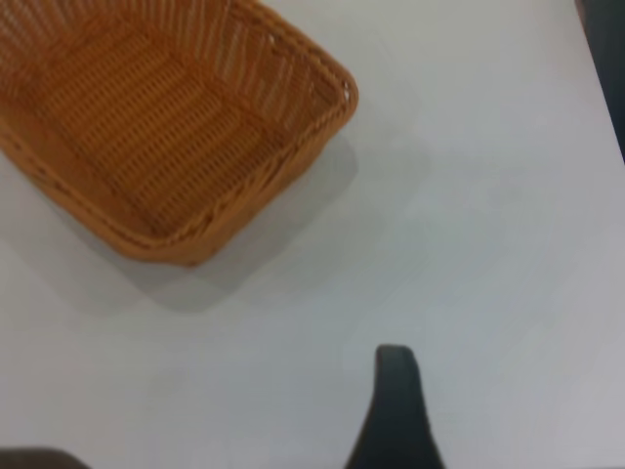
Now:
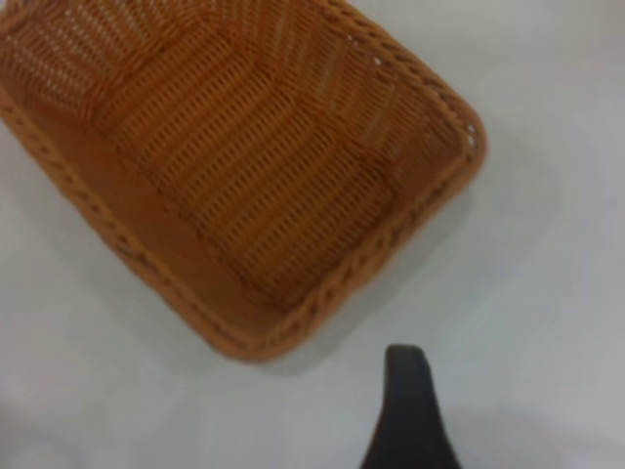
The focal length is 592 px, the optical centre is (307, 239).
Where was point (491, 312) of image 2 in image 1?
[374, 255]
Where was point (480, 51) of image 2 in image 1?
[365, 51]
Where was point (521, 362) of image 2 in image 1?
[400, 295]
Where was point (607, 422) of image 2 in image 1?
[473, 342]
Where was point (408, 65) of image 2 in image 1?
[296, 38]
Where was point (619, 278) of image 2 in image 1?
[480, 227]
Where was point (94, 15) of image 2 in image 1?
[25, 4]
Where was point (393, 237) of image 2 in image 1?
[279, 165]
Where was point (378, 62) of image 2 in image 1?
[272, 39]
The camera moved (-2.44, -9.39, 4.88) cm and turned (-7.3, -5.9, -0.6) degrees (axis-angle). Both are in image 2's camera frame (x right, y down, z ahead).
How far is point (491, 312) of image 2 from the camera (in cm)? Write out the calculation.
In image 1: (374, 255)
Lens distortion: small
Corrected for the turn = (374, 255) rotated by (7.3, 5.9, 0.6) degrees = (437, 180)
Parallax in y = 180 - 312 = -132 px
Pixels from centre = 180 - 239 = -59 px
Depth = (focal length * move down - pixels from centre * move ahead) / parallax = (592 * (-9.39) - (-59) * 4.88) / (-132) = (-5558.88 - (-287.92)) / (-132) = -5270.96 / (-132) = 39.9 cm
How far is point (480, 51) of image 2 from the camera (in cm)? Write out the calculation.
In image 1: (365, 51)
Lens distortion: small
Corrected for the turn = (365, 51) rotated by (7.3, 5.9, 0.6) degrees = (435, -39)
Parallax in y = -39 - 51 = -90 px
Pixels from centre = -39 - 239 = -278 px
Depth = (focal length * move down - pixels from centre * move ahead) / parallax = (592 * (-9.39) - (-278) * 4.88) / (-90) = (-5558.88 - (-1356.64)) / (-90) = -4202.24 / (-90) = 46.7 cm
